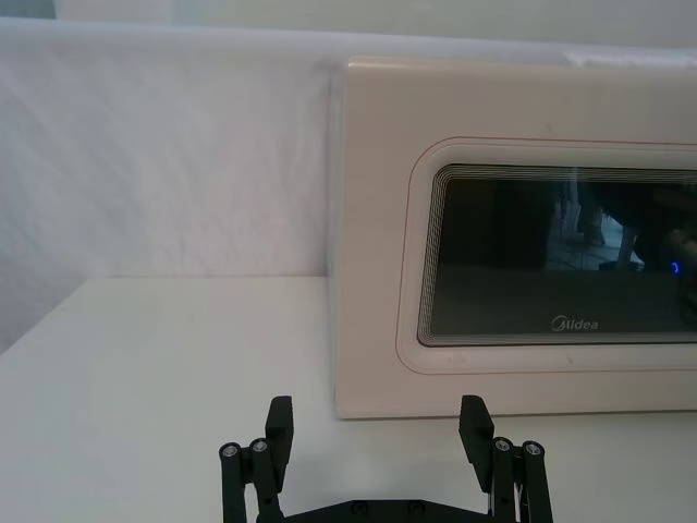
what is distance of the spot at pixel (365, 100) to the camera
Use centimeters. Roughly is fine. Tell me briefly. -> 23 centimetres or so.
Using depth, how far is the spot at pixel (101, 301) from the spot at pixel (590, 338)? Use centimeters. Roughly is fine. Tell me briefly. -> 49 centimetres
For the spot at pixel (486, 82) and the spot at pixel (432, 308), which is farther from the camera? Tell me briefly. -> The spot at pixel (432, 308), I'd say.
